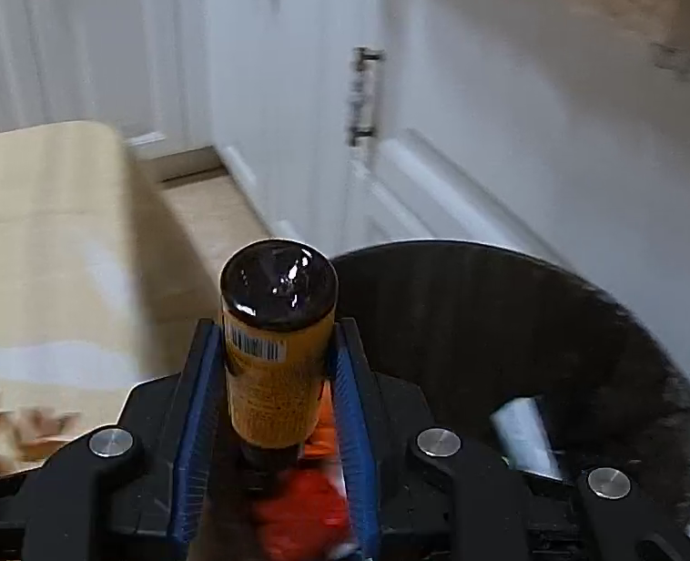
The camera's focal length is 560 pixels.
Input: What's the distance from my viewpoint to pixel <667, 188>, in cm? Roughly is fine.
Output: 33 cm
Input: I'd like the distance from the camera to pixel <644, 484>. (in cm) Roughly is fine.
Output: 29 cm
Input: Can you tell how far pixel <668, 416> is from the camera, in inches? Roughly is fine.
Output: 11 in
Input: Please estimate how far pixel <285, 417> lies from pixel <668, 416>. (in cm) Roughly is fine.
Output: 27 cm
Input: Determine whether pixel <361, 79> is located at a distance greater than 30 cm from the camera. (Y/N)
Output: Y
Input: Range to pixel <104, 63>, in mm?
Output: 1002 mm
